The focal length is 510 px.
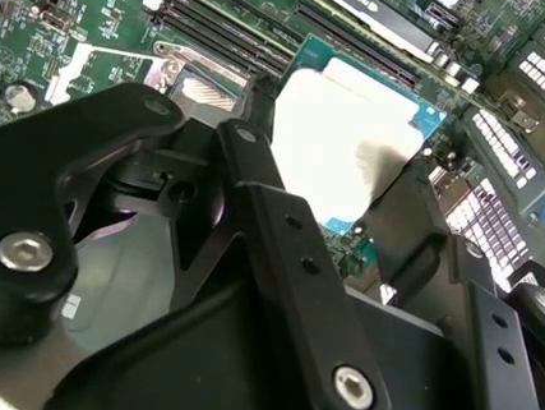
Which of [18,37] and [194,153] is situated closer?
[194,153]

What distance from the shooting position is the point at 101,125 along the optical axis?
0.096 m

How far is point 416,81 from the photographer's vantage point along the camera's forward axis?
313 millimetres

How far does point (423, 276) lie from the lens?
123 mm

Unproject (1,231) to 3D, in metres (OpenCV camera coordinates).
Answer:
(-0.036, 0.004, 0.068)

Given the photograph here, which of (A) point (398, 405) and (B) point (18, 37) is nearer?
(A) point (398, 405)

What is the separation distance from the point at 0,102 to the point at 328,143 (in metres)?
0.283

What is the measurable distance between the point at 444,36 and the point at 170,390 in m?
0.291

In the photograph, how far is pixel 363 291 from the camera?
1.243 ft

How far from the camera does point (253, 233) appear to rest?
0.087 metres

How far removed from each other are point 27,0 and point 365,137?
0.835ft

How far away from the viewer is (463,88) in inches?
9.85

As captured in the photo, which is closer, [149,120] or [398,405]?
[398,405]

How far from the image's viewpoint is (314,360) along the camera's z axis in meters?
0.066

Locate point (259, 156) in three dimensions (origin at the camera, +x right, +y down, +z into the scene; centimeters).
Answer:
(-0.3, -1.1, 10.9)

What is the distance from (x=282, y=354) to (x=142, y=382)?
0.019 meters

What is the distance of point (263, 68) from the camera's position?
31.2cm

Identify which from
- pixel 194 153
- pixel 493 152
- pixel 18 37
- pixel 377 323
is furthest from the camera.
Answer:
pixel 18 37

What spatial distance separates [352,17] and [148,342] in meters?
0.200

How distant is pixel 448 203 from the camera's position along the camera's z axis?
333 mm

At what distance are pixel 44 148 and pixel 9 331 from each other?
0.033 metres

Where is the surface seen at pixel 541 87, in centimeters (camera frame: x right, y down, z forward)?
(14.6, -6.3, 26.6)

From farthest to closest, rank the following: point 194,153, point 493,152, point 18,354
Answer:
point 493,152
point 194,153
point 18,354
